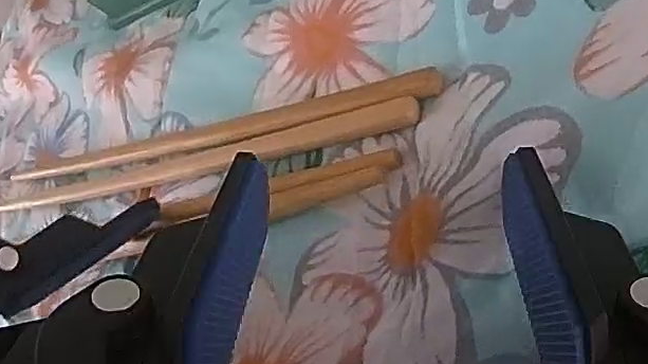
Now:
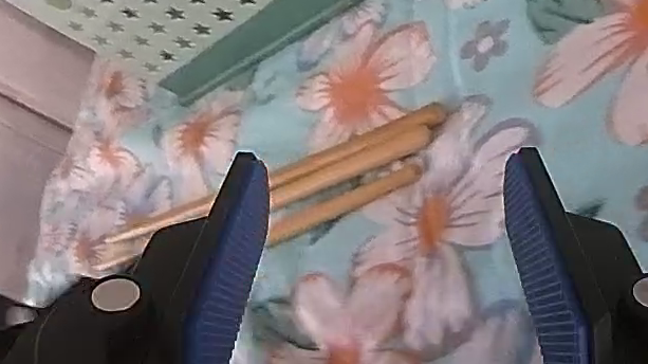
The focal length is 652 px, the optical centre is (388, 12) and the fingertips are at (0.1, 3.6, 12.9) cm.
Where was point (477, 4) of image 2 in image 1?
out of view
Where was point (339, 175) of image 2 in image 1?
[289, 145]
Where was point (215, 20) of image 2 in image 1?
out of view
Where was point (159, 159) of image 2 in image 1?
[76, 89]
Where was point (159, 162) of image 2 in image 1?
[76, 93]
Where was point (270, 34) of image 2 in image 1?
out of view
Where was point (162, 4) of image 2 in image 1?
out of view
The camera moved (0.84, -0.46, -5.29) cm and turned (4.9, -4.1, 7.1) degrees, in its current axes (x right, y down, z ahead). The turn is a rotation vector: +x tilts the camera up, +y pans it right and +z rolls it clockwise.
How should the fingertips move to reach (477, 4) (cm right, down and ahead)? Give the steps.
In image 1: out of view, so can't triangulate
Estimated depth: about 21.7 cm
Right of the camera = (x - centre x) * depth / focal length = (477 - 388) * 21.7 / 652 = 3.0 cm
Down from the camera = (y - centre y) * depth / focal length = (4 - 12) * 21.7 / 652 = -0.3 cm
Offset = (right, down, depth) - fingertips = (3.0, -0.3, 21.7) - (0.1, 3.6, 12.9) = (2.9, -3.9, 8.8) cm
If I closed now, would that point be between the fingertips? no
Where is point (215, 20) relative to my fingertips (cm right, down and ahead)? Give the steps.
In image 1: out of view, so can't triangulate
Estimated depth: about 30.8 cm
Right of the camera: about -8.4 cm
Down from the camera: about 0.4 cm
Offset = (right, down, depth) - fingertips = (-8.4, 0.4, 30.8) - (0.1, 3.6, 12.9) = (-8.5, -3.2, 17.9) cm
If I closed now, would that point be between the fingertips? no
